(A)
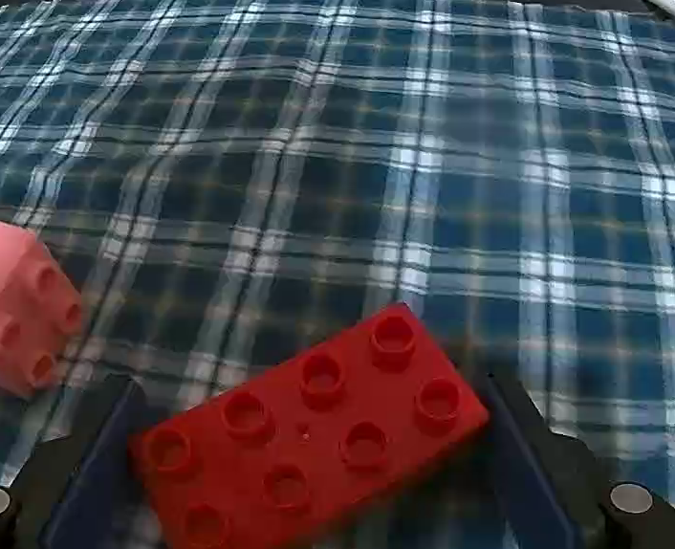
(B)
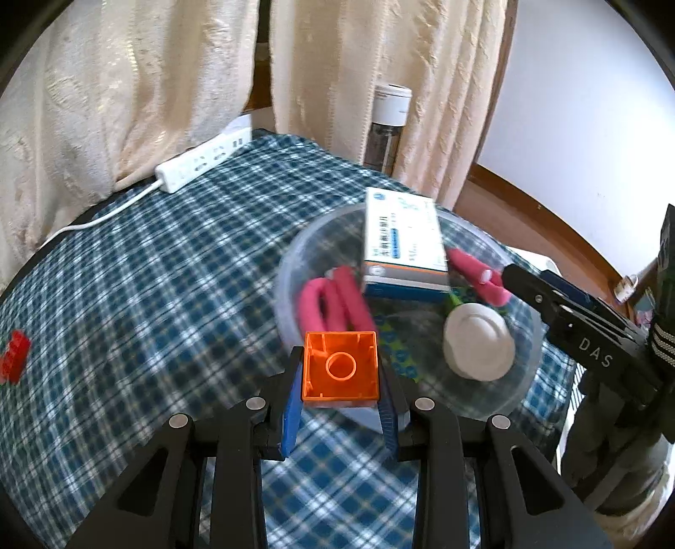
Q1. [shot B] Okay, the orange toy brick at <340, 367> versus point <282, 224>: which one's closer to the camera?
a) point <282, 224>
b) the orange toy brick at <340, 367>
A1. b) the orange toy brick at <340, 367>

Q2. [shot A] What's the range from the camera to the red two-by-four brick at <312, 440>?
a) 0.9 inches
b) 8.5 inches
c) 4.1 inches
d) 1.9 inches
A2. c) 4.1 inches

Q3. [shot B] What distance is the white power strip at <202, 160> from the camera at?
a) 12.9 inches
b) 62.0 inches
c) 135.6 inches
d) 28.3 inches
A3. a) 12.9 inches

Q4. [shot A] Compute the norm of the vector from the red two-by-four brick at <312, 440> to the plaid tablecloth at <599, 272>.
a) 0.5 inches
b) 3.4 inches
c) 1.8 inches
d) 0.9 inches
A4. b) 3.4 inches

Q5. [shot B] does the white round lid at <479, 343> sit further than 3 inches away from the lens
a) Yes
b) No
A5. a) Yes

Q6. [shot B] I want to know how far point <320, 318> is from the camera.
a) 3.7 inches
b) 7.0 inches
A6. b) 7.0 inches

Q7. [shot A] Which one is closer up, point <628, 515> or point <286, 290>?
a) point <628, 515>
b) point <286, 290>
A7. a) point <628, 515>

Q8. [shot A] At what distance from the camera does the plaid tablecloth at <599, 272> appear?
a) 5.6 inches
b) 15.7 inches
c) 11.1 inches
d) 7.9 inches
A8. a) 5.6 inches

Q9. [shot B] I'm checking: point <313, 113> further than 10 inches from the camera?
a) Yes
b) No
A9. a) Yes

